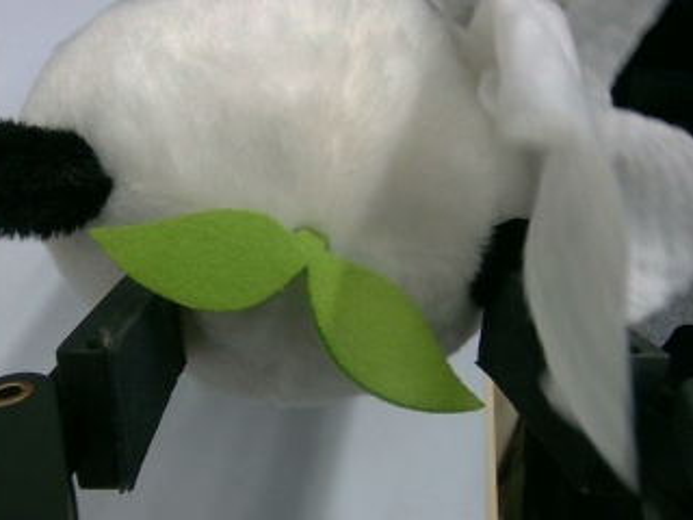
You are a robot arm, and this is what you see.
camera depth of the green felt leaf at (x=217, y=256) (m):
0.070
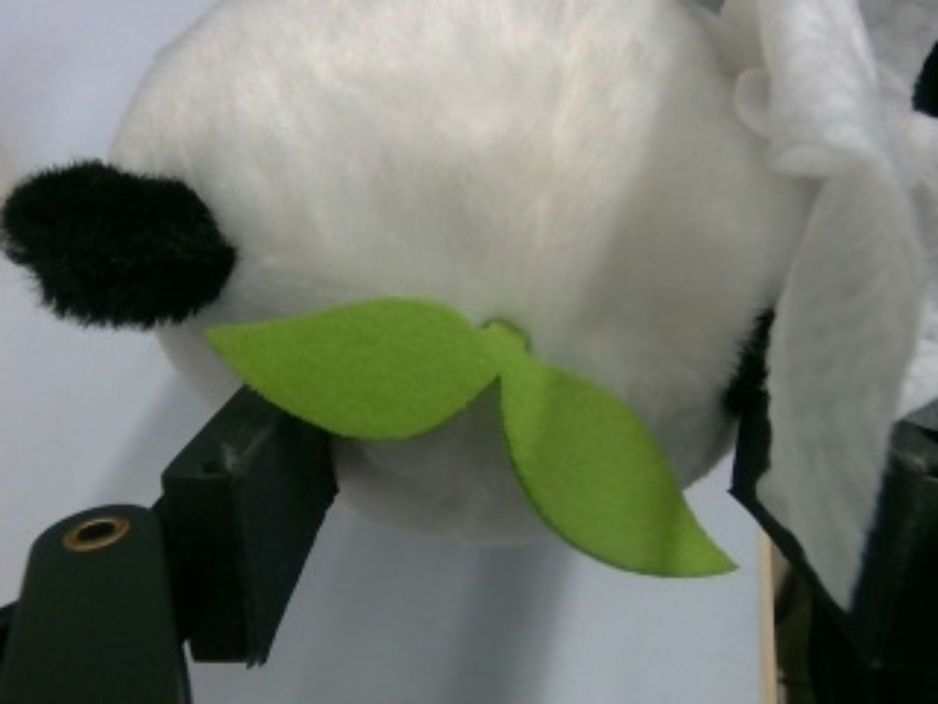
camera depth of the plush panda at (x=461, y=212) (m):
0.084
